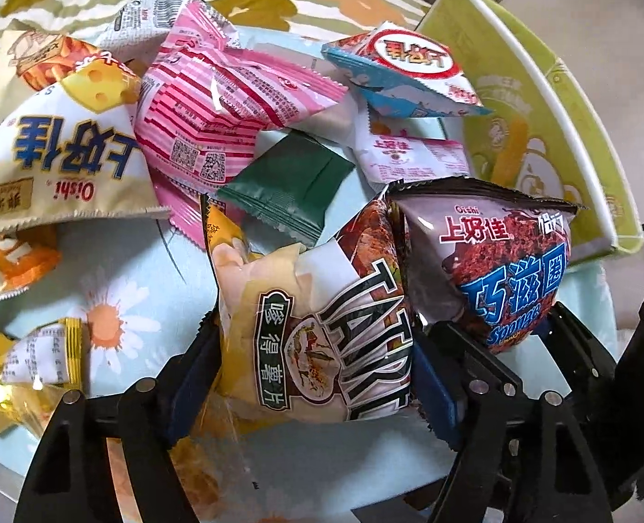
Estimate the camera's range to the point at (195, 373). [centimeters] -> Maybe 7.7 centimeters.
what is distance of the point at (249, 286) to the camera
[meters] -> That's 0.096 meters.
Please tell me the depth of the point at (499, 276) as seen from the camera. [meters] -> Looks like 0.088 meters.
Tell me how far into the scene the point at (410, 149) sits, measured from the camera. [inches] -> It's roughly 7.7 inches from the lens.
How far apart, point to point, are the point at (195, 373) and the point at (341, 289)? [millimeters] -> Around 56 millimeters.
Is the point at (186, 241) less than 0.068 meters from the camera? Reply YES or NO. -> NO.
